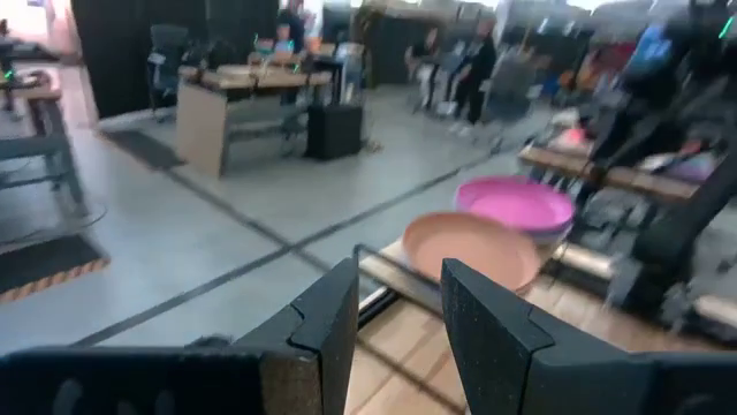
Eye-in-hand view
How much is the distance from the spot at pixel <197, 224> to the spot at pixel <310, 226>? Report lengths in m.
roughly 0.79 meters
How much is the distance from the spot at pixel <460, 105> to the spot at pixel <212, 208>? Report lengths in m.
roughly 3.91 meters
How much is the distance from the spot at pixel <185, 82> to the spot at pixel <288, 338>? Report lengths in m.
roughly 4.01 meters
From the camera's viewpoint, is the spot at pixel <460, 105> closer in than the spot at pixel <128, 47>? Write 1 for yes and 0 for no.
0
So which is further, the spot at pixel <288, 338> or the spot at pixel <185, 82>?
the spot at pixel <185, 82>
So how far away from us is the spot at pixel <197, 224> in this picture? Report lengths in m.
roughly 2.63 meters
